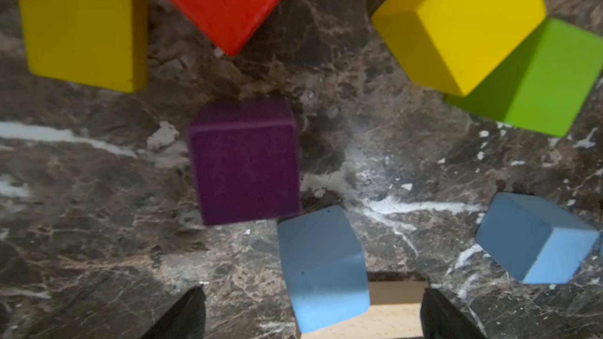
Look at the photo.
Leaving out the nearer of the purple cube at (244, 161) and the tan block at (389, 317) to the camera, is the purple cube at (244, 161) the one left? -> no
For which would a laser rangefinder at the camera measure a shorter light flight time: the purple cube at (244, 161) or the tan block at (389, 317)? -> the purple cube
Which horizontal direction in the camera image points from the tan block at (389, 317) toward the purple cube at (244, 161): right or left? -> left
